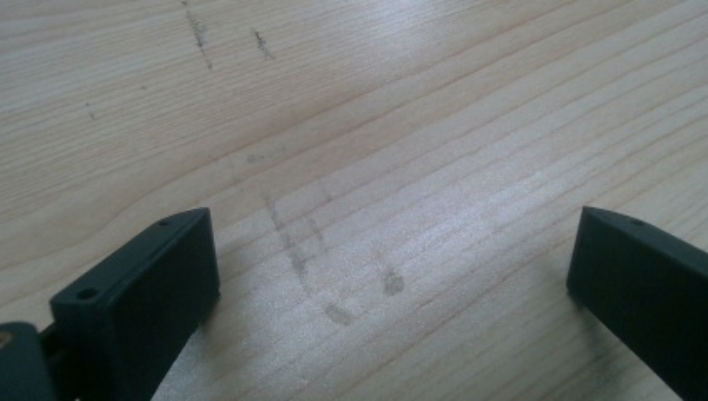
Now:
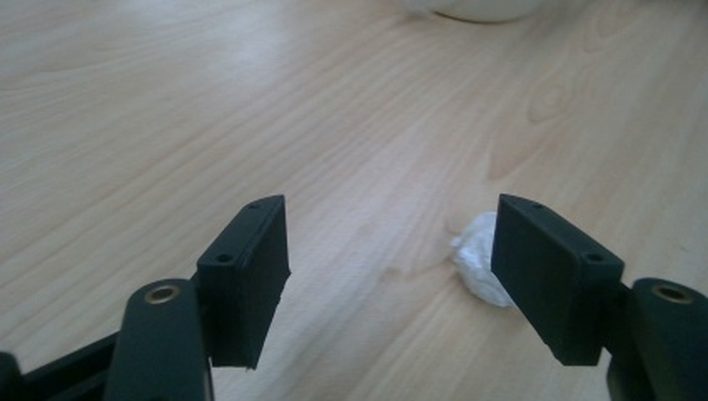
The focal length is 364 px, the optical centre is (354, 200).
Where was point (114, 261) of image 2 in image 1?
[424, 156]
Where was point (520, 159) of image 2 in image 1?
out of view
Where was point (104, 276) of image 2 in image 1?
[413, 172]
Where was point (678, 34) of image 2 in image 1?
out of view
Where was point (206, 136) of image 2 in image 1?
[529, 27]
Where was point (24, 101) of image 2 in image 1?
out of view
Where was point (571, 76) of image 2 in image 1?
out of view
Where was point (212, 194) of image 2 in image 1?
[546, 103]
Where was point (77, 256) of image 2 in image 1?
[379, 138]
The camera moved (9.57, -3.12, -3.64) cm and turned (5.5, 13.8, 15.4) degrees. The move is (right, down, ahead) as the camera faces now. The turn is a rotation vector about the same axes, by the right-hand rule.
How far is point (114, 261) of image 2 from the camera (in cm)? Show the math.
Match in image 1: (424, 156)
Lens distortion: small
With the camera's turn undone = (424, 156) rotated by (-5.5, -13.8, -15.4) degrees = (327, 186)
Shift in x = 327 - 114 = 213 px
Pixels from centre = 327 - 354 = -27 px
Depth = (focal length · move right - pixels from centre · move ahead) / shift = (364 · 9.57 - (-27) · (-3.64)) / 213 = (3483.48 - 98.28) / 213 = 3385.2 / 213 = 15.9 cm
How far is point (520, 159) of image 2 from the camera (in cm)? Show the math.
Match in image 1: out of view, so can't triangulate
Depth ≈ 20.8 cm
